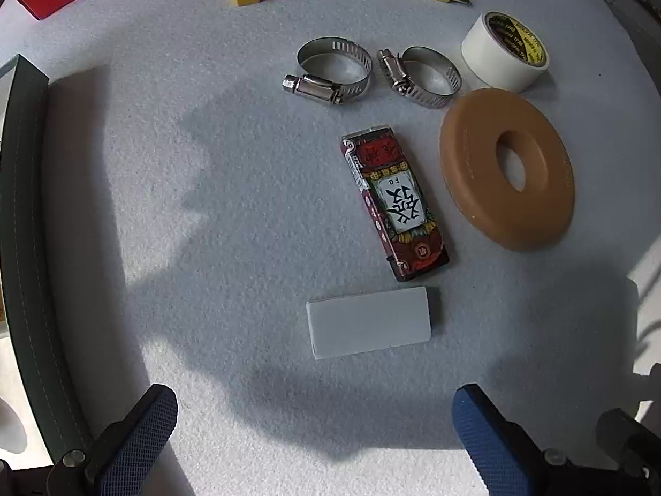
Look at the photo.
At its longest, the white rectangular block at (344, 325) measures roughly 5.8 centimeters.
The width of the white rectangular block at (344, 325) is 2.6 centimeters.
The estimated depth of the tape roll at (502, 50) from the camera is 13.0 centimeters.
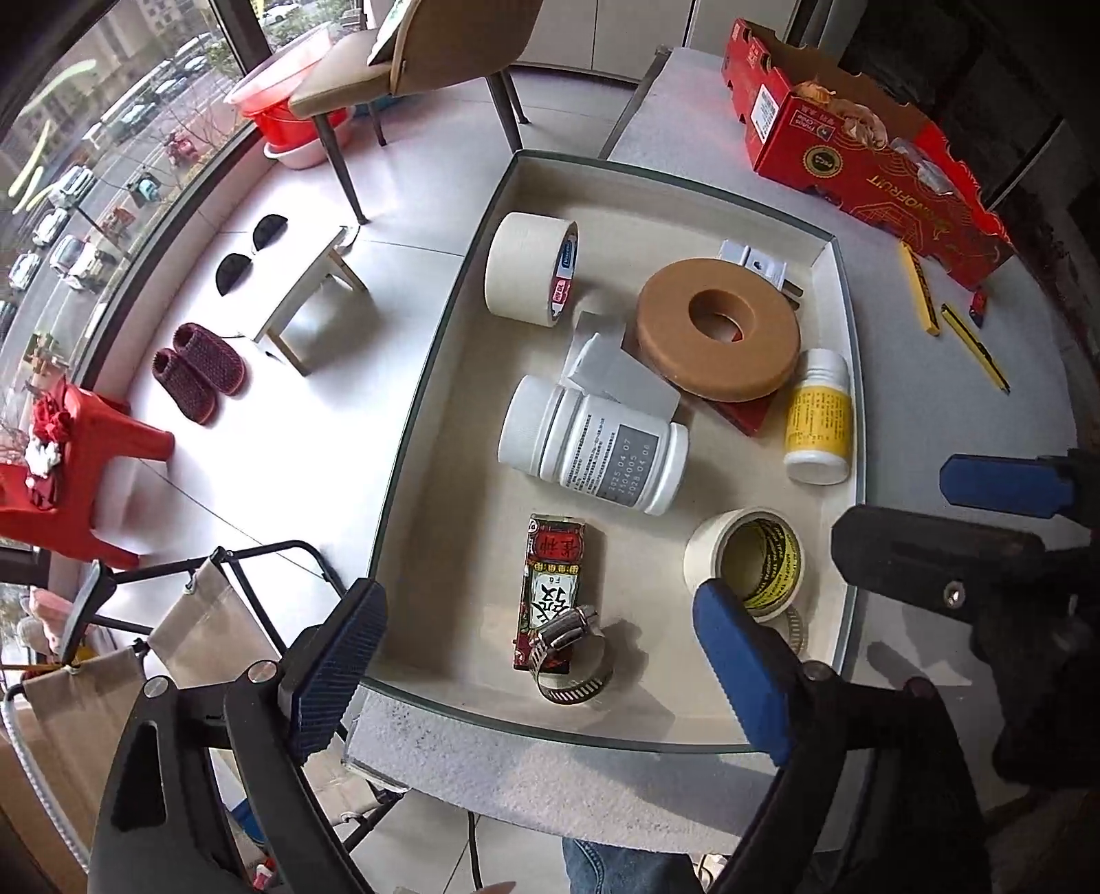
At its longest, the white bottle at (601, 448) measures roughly 6.5 centimeters.
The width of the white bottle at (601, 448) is 3.4 centimeters.
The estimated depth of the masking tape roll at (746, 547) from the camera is 17.0 centimeters.
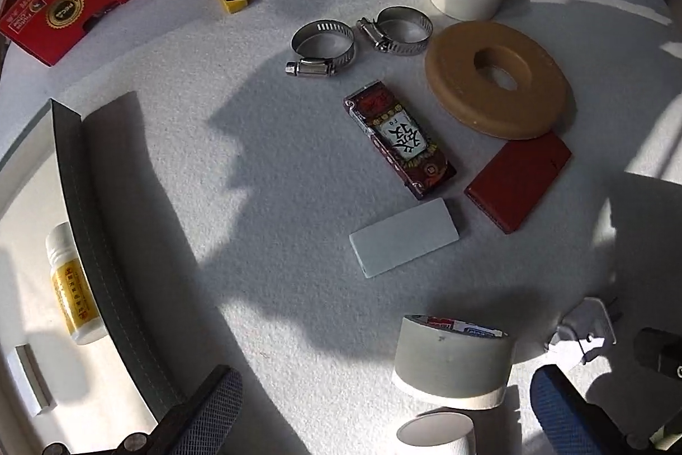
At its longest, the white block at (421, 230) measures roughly 5.4 centimeters.
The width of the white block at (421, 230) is 2.4 centimeters.
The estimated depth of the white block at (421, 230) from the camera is 17.7 centimeters.
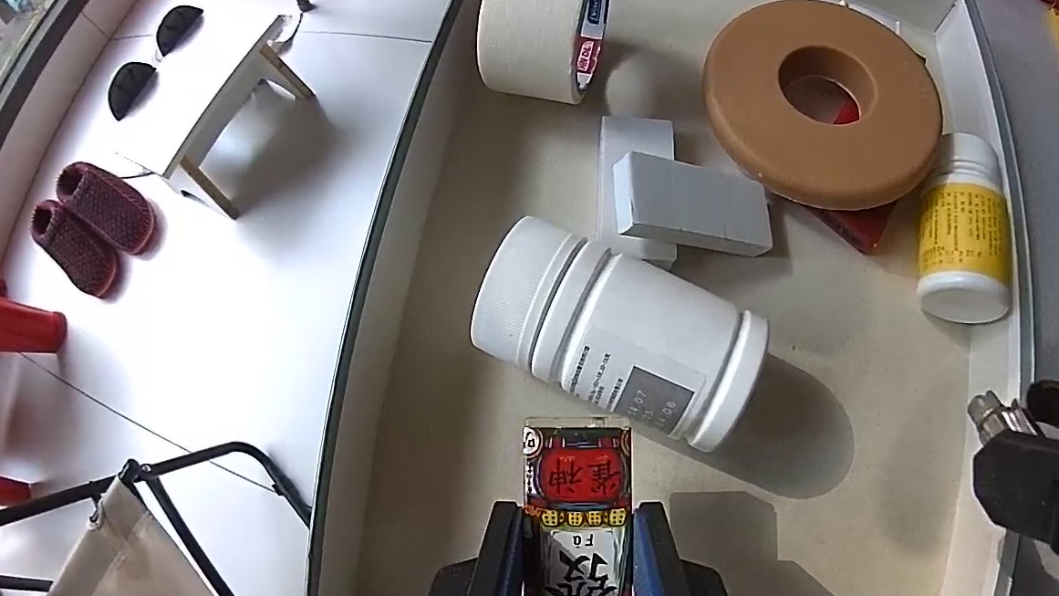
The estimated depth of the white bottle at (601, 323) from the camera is 12.3 centimeters.
